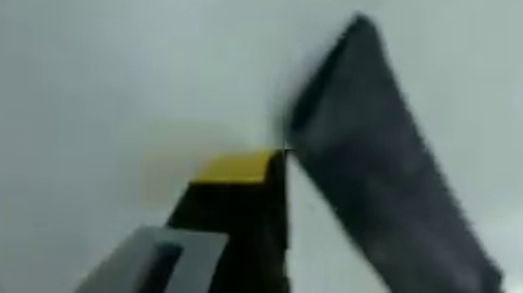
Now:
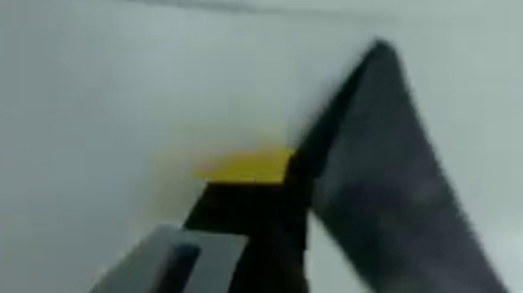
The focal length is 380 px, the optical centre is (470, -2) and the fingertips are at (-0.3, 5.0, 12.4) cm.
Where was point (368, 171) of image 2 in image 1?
[354, 128]
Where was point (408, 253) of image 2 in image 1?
[395, 213]
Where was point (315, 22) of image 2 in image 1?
out of view
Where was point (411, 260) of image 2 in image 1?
[398, 219]
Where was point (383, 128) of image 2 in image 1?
[366, 93]
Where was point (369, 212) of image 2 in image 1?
[356, 173]
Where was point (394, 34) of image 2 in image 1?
[374, 10]
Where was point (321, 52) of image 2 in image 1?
[306, 26]
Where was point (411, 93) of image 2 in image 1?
[392, 65]
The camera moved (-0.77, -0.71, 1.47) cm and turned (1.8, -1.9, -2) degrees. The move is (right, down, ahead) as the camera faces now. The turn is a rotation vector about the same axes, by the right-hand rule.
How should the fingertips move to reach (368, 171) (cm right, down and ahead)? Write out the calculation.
Match in image 1: (354, 128)
Lens distortion: too large to triangulate
Depth: about 15.4 cm
Right of the camera: about -4.6 cm
Down from the camera: about 7.8 cm
From the fingertips = (right, down, depth) - fingertips = (-4.6, 7.8, 15.4) - (-0.3, 5.0, 12.4) = (-4.3, 2.8, 3.0) cm
Between the fingers? no
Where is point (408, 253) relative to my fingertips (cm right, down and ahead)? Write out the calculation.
Match in image 1: (395, 213)
Lens distortion: too large to triangulate
Depth: about 16.7 cm
Right of the camera: about -3.3 cm
Down from the camera: about 13.6 cm
From the fingertips = (right, down, depth) - fingertips = (-3.3, 13.6, 16.7) - (-0.3, 5.0, 12.4) = (-3.0, 8.6, 4.3) cm
Between the fingers? no
